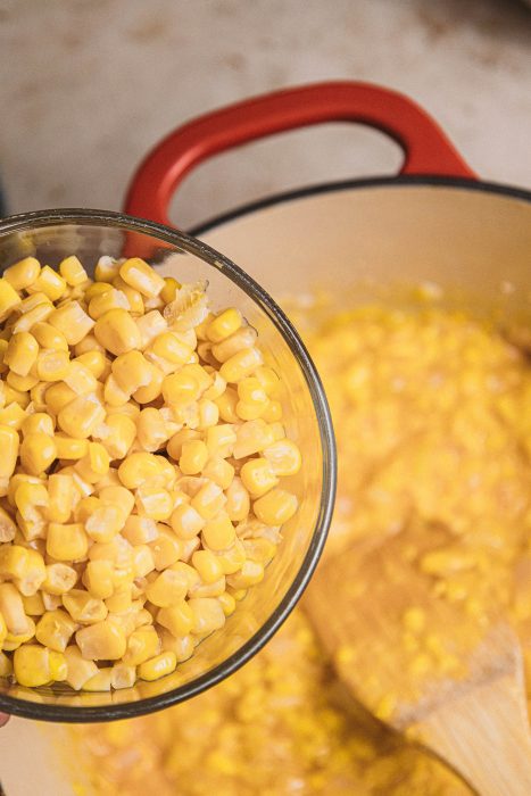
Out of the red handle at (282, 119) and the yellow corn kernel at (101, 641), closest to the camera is the yellow corn kernel.
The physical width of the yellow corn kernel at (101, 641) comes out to 0.9 cm.
